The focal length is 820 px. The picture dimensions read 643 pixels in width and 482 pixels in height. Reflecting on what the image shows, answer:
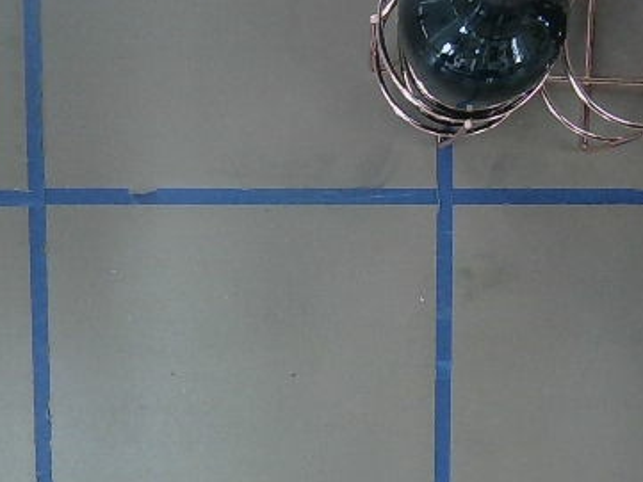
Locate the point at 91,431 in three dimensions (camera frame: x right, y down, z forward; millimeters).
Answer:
(-139, 117, 513)

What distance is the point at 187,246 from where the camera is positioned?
50.8 cm

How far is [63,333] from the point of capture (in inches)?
20.20

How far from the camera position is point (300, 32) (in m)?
0.501

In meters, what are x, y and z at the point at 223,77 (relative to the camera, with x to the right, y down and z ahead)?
(-0.057, -0.097, 0.505)

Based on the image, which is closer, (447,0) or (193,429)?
(447,0)

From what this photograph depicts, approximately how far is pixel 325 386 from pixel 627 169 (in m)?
0.228

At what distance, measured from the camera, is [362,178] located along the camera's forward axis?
50.0cm

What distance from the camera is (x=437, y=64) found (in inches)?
13.29

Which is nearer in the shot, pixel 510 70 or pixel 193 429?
pixel 510 70

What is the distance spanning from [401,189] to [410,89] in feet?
0.334

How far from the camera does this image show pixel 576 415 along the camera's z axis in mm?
494

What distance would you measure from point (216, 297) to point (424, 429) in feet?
0.496

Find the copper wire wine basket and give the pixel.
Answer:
(631,86)

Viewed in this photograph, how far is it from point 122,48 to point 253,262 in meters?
0.147

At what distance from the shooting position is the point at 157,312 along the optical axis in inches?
20.06

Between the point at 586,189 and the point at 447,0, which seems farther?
the point at 586,189

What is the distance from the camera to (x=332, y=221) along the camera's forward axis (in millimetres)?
502
